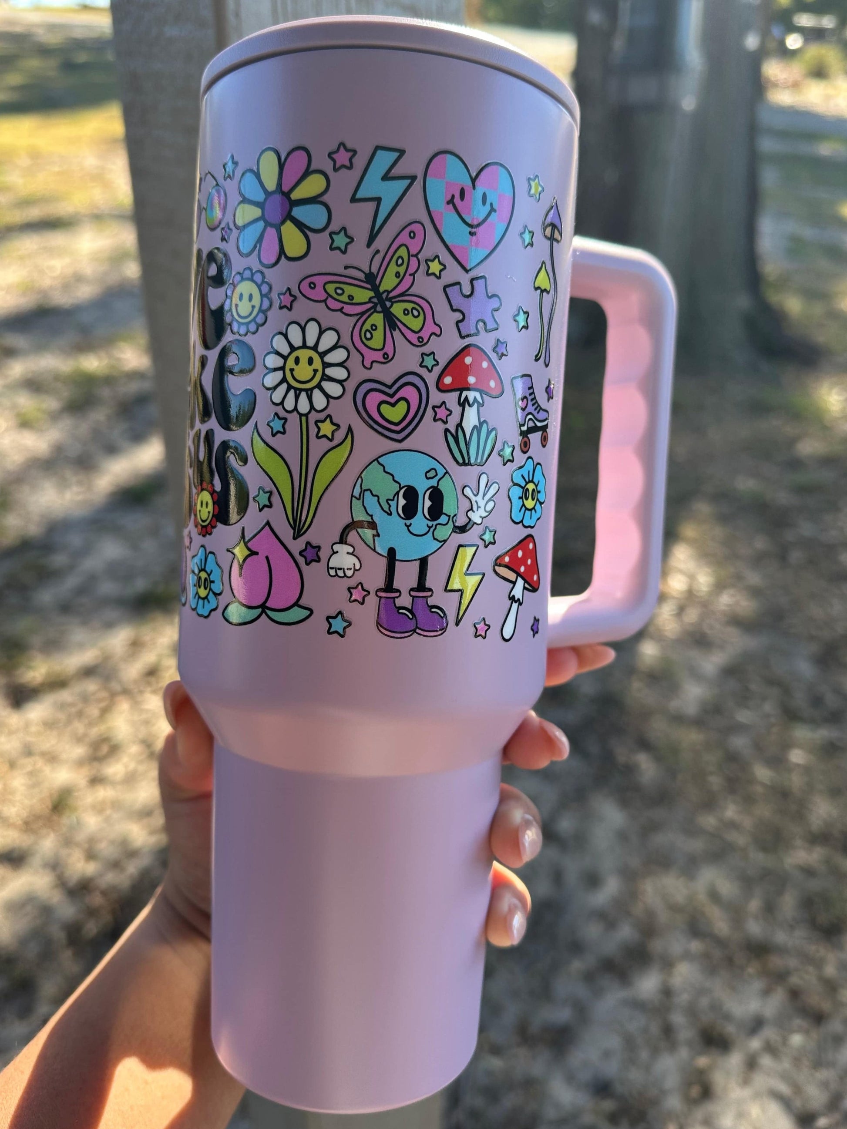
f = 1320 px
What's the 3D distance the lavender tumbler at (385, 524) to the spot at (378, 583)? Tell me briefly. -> Just about 1.4 centimeters.
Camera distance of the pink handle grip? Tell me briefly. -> Maybe 40.2 centimeters.
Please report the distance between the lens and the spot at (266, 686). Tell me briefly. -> Estimated at 31.7 centimeters.
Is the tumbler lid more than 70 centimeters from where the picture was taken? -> No.
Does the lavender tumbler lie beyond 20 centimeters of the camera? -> Yes.
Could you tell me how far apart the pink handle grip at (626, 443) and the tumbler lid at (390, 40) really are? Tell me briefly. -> I get 14.9 centimeters.
